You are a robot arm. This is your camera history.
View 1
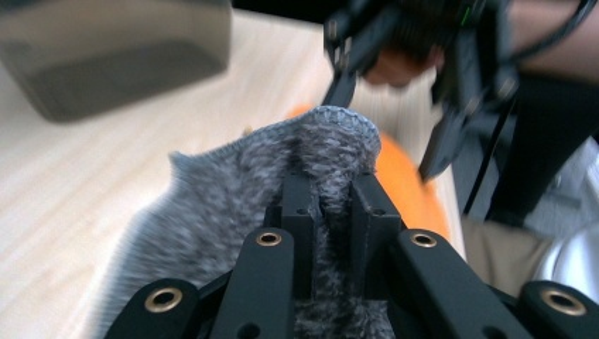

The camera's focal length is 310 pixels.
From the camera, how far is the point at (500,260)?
322 mm
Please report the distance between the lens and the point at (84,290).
178 mm
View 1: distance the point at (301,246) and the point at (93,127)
280 mm
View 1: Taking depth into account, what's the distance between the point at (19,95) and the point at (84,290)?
240 mm
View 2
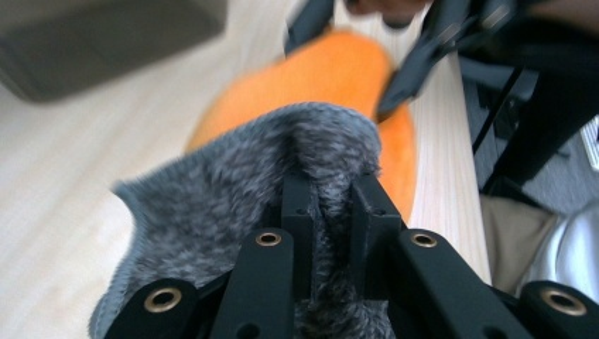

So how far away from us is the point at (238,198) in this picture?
98 mm
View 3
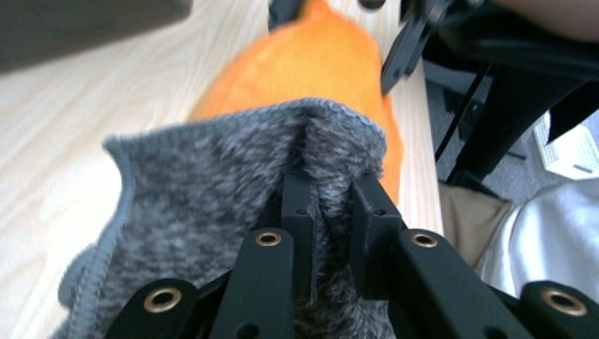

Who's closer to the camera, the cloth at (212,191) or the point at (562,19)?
the cloth at (212,191)
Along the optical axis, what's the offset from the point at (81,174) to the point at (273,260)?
-131 mm
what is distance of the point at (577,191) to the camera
330 mm
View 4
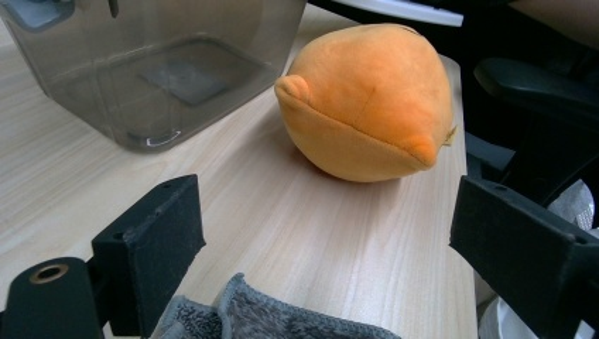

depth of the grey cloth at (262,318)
152 mm
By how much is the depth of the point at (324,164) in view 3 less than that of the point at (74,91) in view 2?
157 mm
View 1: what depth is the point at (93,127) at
277 mm
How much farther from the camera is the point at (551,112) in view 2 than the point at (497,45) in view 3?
85 mm
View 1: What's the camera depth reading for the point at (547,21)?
287 mm
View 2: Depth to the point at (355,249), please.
86 mm
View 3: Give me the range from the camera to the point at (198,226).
95 mm
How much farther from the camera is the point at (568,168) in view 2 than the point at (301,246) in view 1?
1090 mm
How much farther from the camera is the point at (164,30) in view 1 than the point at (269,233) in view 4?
88 mm
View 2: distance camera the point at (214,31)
314 mm
